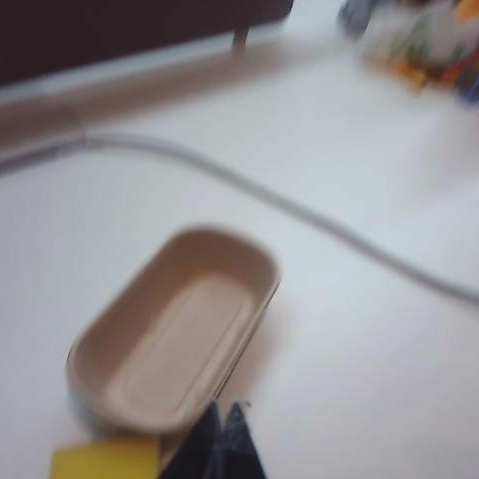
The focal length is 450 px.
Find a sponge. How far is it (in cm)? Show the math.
Location: (104, 462)
Edge pixels: (52, 458), (160, 458)
Apparent size = 160 - 52 = 108 px
Real size ~ 7.0 cm
Depth = focal length * real size / apparent size = 450 * 7.0 / 108 = 29.2 cm
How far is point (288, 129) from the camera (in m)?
0.629
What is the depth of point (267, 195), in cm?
53.3
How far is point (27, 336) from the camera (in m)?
0.385
